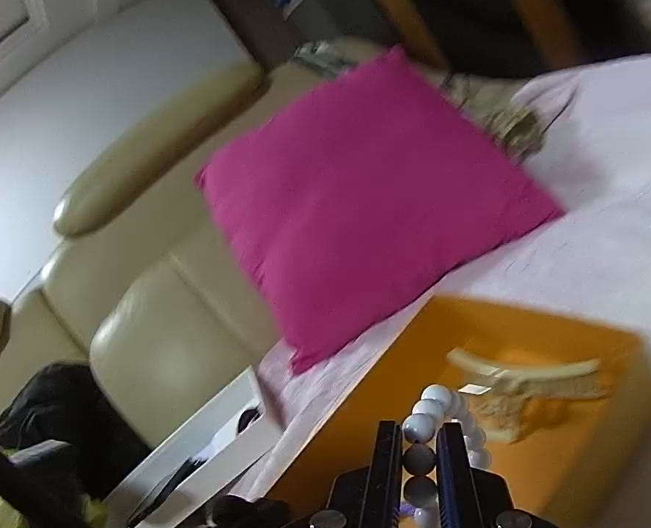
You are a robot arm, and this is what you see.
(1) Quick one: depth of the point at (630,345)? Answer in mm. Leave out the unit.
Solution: 199
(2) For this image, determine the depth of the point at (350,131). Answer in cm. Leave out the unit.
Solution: 56.1
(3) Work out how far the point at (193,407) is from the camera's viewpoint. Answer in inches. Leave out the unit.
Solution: 24.4
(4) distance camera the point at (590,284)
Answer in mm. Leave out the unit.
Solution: 343
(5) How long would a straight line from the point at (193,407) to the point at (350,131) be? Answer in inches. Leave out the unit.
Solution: 17.4
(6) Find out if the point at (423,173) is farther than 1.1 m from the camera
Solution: No
